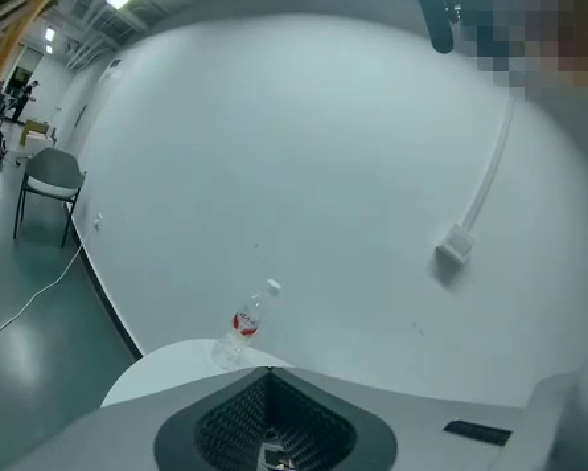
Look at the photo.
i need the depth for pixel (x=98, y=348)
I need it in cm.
70.9

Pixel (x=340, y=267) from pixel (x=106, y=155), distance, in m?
1.944

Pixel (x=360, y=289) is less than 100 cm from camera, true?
yes

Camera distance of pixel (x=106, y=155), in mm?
1218

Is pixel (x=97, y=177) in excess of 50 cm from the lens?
yes

